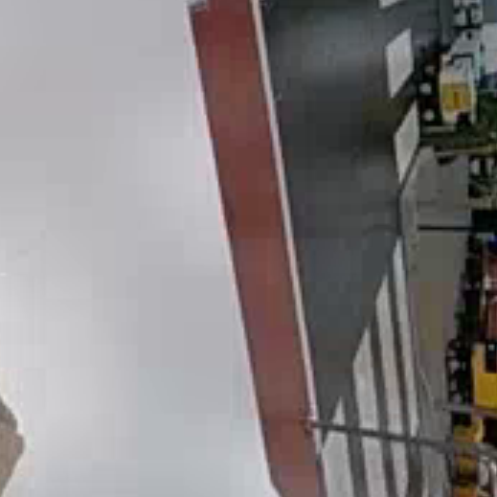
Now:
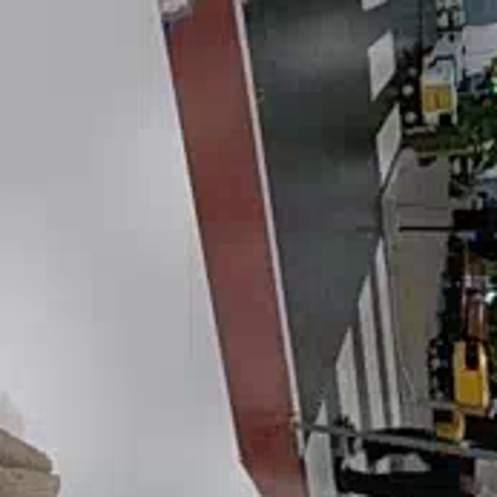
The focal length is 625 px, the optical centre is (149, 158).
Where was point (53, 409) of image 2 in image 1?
[81, 381]
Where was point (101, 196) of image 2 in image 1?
[129, 169]
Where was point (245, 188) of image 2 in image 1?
[262, 185]
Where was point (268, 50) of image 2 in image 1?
[284, 48]
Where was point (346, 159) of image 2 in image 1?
[363, 157]
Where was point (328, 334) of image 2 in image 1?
[347, 335]
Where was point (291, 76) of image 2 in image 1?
[309, 74]
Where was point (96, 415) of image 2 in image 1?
[123, 390]
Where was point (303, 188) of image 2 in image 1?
[320, 186]
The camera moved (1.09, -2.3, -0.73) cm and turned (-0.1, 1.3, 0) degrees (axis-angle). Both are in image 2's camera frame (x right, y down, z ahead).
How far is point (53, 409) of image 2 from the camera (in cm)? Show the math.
Match in image 1: (81, 381)
Lens distortion: small
With the camera's turn undone = (81, 381) rotated by (0.1, -1.3, 0) degrees = (67, 380)
Shift in y = 380 − 409 = -29 px
Pixels from centre = 380 − 158 = 222 px
Depth = (focal length × move down − pixels from centre × move ahead) ÷ shift = (625 × (-2.3) − 222 × (-0.73)) ÷ (-29) = (-1437.5 − (-162.06)) ÷ (-29) = -1275.44 ÷ (-29) = 44.0 cm
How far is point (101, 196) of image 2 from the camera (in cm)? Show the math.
Match in image 1: (129, 169)
Lens distortion: small
With the camera's turn undone = (129, 169) rotated by (0.1, -1.3, 0) degrees = (115, 168)
Shift in y = 168 − 196 = -28 px
Pixels from centre = 168 − 158 = 10 px
Depth = (focal length × move down − pixels from centre × move ahead) ÷ shift = (625 × (-2.3) − 10 × (-0.73)) ÷ (-28) = (-1437.5 − (-7.3)) ÷ (-28) = -1430.2 ÷ (-28) = 51.1 cm
